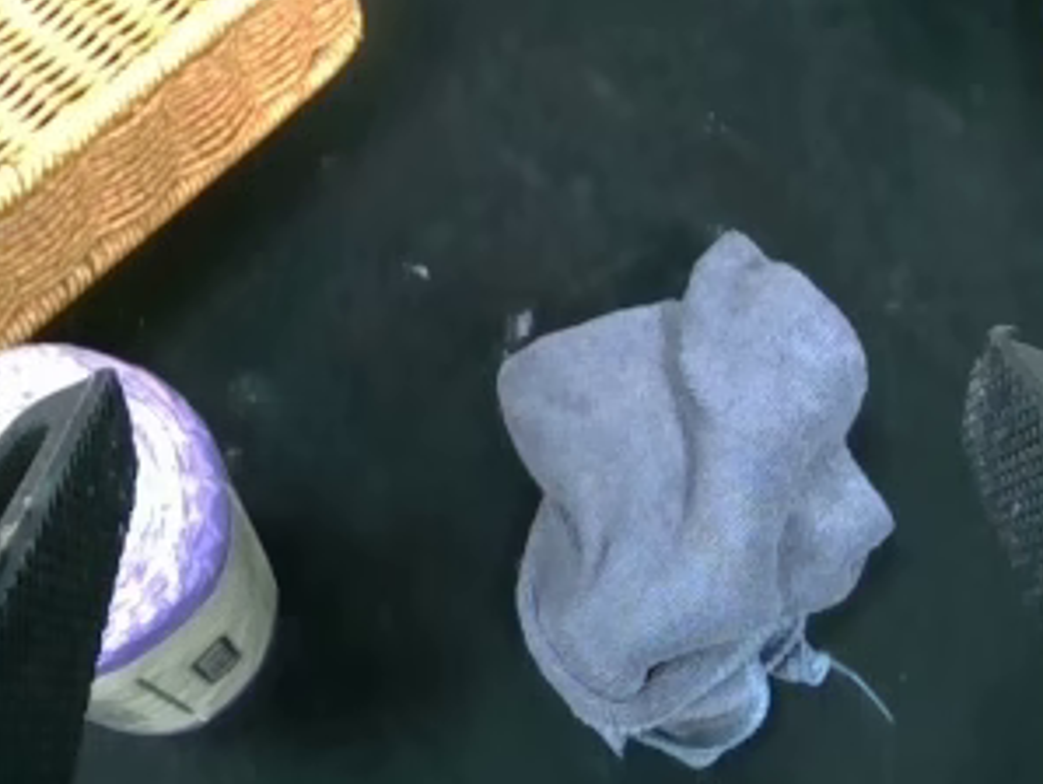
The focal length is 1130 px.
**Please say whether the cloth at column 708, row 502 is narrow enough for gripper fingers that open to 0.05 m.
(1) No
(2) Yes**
1

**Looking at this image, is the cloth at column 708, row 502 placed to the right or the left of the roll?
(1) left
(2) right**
2

